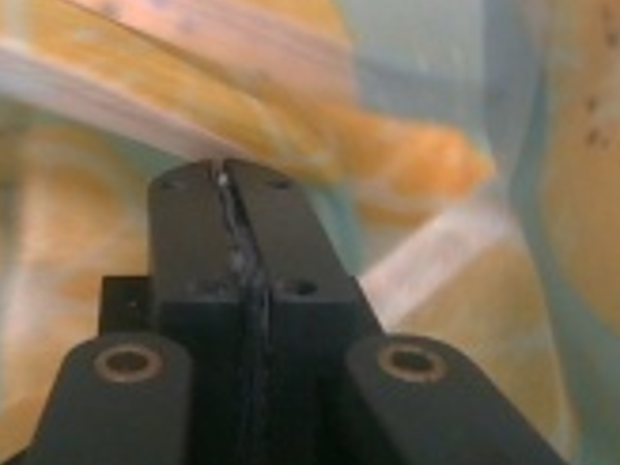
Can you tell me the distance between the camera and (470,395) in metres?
0.073

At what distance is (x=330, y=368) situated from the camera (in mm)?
82

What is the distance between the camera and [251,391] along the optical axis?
84mm

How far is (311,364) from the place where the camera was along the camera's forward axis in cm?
8.3

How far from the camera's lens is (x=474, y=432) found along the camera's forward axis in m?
0.068

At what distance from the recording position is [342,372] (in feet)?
0.249

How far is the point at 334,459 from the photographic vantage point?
0.261 feet
